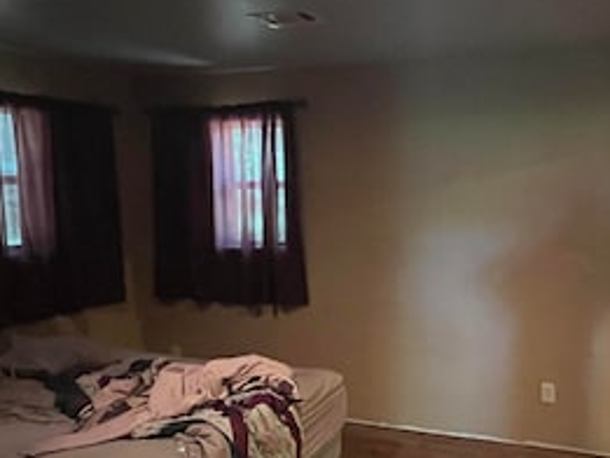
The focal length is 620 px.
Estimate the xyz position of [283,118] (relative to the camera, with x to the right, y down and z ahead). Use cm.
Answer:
(-9, -71, 421)

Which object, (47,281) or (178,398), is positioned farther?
(47,281)

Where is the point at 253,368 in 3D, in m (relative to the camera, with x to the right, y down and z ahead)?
(-0.22, 0.69, 3.12)

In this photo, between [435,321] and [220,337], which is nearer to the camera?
[435,321]

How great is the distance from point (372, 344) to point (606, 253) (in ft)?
5.36

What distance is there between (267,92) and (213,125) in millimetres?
438

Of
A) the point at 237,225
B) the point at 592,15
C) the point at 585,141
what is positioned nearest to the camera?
the point at 592,15

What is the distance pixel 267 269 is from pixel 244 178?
64 centimetres

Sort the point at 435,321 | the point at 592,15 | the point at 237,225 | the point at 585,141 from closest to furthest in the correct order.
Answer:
the point at 592,15 < the point at 585,141 < the point at 435,321 < the point at 237,225

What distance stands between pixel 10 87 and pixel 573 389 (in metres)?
3.78

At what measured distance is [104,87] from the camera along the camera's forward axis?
4.76 meters

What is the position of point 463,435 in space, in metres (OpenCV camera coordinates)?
(1.02, 1.32, 3.74)

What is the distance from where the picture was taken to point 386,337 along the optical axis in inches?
158

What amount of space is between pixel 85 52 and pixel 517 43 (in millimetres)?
2577

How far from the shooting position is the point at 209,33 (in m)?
3.46

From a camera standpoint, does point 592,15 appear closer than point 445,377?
Yes

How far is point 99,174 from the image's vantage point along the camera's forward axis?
4655 mm

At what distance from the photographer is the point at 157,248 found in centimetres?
481

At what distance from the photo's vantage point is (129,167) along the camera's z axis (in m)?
4.94

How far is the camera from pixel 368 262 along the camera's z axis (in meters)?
4.06

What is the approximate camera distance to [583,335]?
3.30m

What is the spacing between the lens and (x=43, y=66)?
4391 millimetres

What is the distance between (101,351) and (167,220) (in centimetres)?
116
